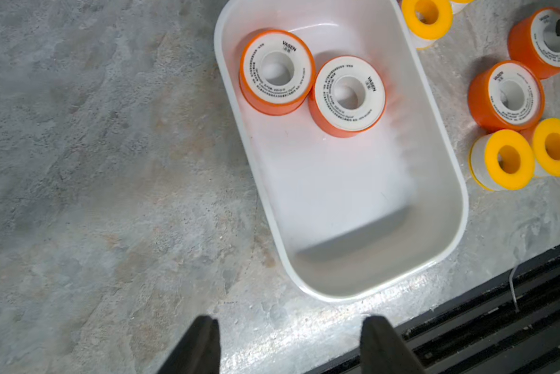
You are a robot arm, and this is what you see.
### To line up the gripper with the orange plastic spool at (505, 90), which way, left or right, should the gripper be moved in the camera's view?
right

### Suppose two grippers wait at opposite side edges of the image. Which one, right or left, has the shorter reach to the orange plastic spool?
right

